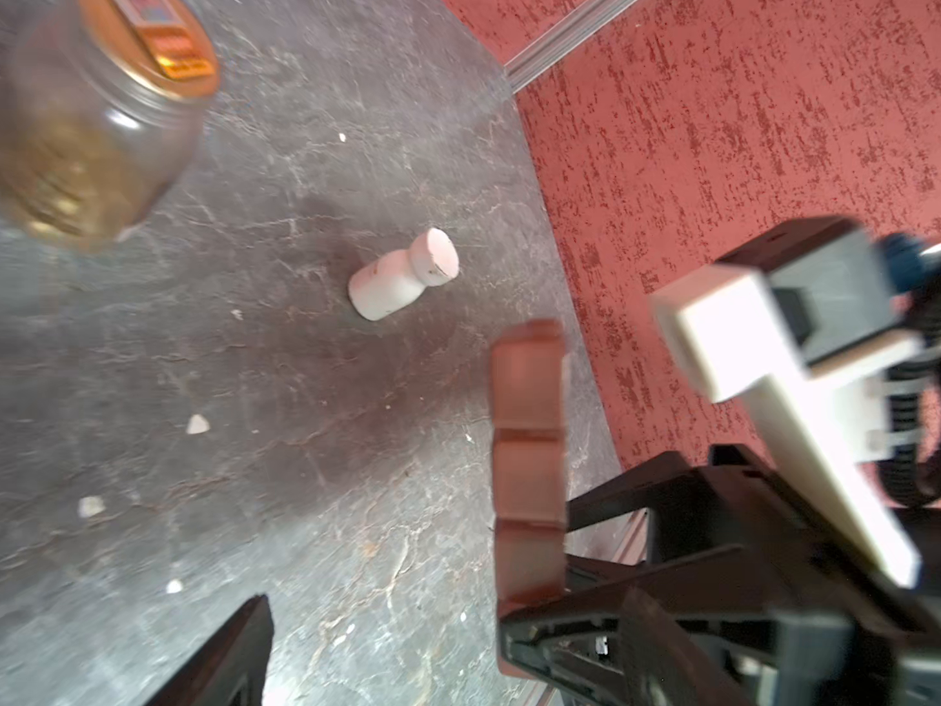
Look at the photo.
Is the bottle to the right or left of the gripper in the image?
1: left
2: right
1
which way do i move the gripper sideways to get away from the jar?
1: left
2: right
2
Versus the bottle, is the orange lid further right or further left in the image?
1: right
2: left
2
quick depth q: does the jar need to go farther from the cam or closer to the cam to get to the bottle?
1: farther
2: closer
1
down or up in the image to keep the gripper away from the jar?
1: up
2: down
2
Starting at the bottle in the picture, would you move down or up to reach the jar?
1: down
2: up
2
